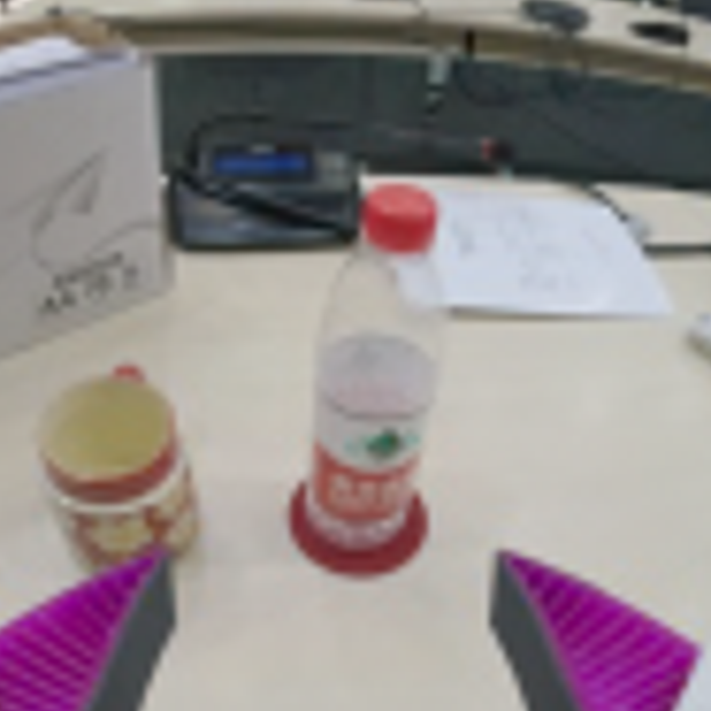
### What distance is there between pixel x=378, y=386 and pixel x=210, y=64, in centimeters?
257.3 centimeters

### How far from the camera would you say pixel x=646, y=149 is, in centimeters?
294.5 centimeters

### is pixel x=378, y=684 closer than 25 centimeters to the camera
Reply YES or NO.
NO

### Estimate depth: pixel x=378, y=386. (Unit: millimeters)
309 millimeters

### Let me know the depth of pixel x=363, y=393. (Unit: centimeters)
31.3 centimeters

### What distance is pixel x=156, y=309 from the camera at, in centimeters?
57.2 centimeters

